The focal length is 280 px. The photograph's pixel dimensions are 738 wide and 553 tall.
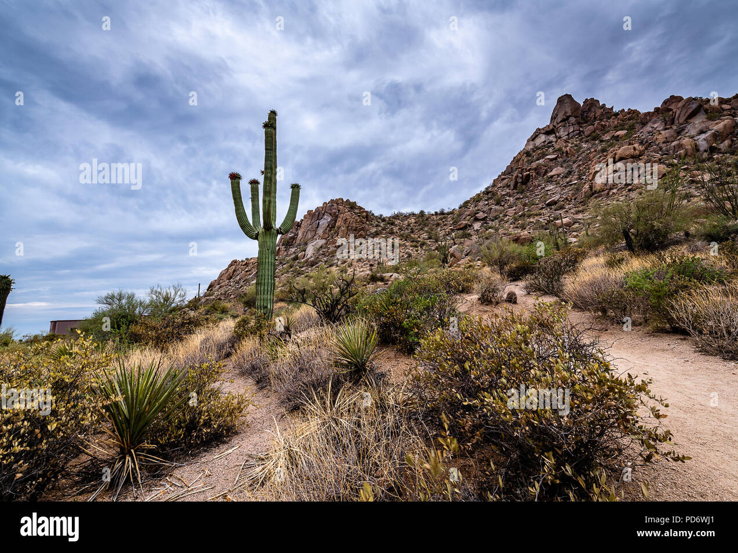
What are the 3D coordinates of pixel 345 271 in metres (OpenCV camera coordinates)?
(-1.68, -0.37, 19.79)

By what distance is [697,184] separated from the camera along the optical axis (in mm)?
13771

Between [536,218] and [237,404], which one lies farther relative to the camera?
[536,218]

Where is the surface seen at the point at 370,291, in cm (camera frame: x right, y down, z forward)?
(5, 53, 932)

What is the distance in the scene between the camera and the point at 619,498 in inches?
63.6

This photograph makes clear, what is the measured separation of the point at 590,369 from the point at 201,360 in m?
6.98

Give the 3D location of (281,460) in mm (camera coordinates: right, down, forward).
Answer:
(-819, 1707, 2556)

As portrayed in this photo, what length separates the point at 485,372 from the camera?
2.61 m

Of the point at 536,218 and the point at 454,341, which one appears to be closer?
the point at 454,341

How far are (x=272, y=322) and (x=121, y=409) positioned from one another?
4.96 m

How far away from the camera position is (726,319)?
14.5 ft

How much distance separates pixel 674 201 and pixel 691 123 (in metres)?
23.9

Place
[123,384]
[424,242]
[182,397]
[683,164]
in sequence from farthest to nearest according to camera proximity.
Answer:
[424,242] > [683,164] > [182,397] > [123,384]

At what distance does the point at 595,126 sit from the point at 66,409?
4676 centimetres

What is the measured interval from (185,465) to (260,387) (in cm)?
215

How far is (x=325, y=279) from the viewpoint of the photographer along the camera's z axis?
16047 mm

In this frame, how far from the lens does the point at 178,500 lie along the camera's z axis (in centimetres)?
241

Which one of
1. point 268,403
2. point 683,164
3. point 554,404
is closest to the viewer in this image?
point 554,404

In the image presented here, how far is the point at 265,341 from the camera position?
6.49 meters

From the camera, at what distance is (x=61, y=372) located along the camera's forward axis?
2739 mm

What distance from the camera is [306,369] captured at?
462 cm

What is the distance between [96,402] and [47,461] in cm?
51

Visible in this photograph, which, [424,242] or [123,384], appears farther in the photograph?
[424,242]
